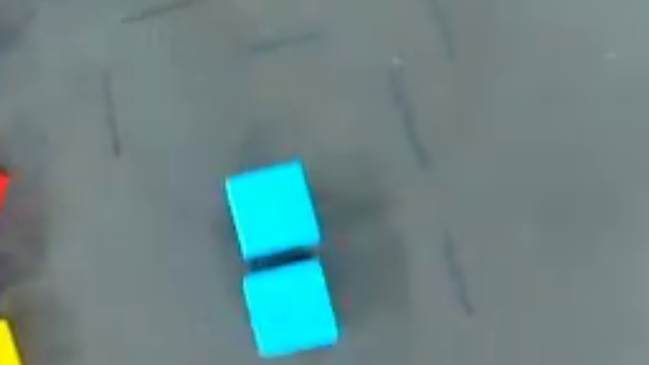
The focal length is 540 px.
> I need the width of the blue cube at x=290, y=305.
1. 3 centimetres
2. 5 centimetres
1
